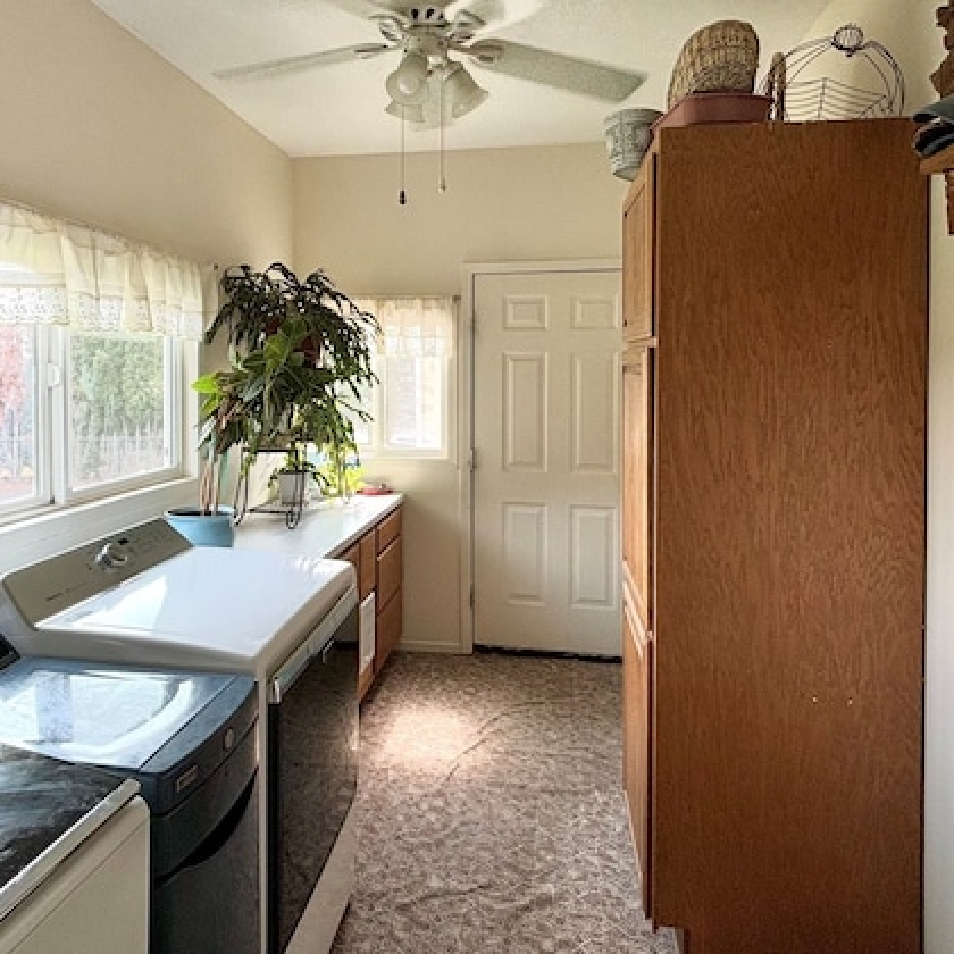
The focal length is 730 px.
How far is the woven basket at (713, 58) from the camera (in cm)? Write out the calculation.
Endpoints: (673, 64), (759, 64)
Actual size ≈ 20.6 cm
Apparent size = 759 − 673 = 86 px
Distance = focal length × actual size / apparent size = 730 × 20.6 / 86 = 174.9 cm
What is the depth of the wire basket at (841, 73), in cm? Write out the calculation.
Endpoints: (759, 86), (904, 76)
Actual size ≈ 38.3 cm
Apparent size = √((904 − 759)² + (86 − 76)²) = 145 px
Distance = focal length × actual size / apparent size = 730 × 38.3 / 145 = 192.8 cm
